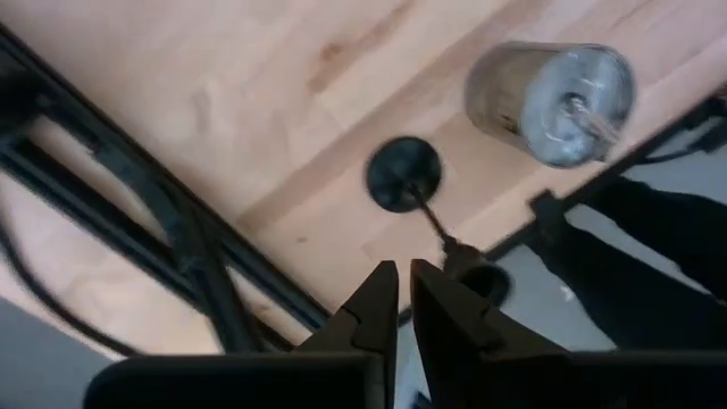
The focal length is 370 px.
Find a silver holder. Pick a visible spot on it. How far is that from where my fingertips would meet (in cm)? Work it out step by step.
Where the fingertips would meet: at (400, 272), depth ≈ 11.0 cm
Silver holder: at (554, 92), depth ≈ 21.6 cm
Ahead = object depth − fingertip depth = 21.6 − 11.0 = 10.6 cm
Right of the fingertips ≈ 10.1 cm
Down from the fingertips ≈ -8.7 cm
Straight-line distance = √(ahead² + right² + down²) = √(10.6² + 10.1² + (-8.7)²) = 17.0 cm
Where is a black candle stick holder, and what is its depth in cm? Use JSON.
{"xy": [406, 177], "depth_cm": 32.2}
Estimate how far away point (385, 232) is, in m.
0.345
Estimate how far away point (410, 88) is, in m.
0.291
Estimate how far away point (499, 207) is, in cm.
35.1
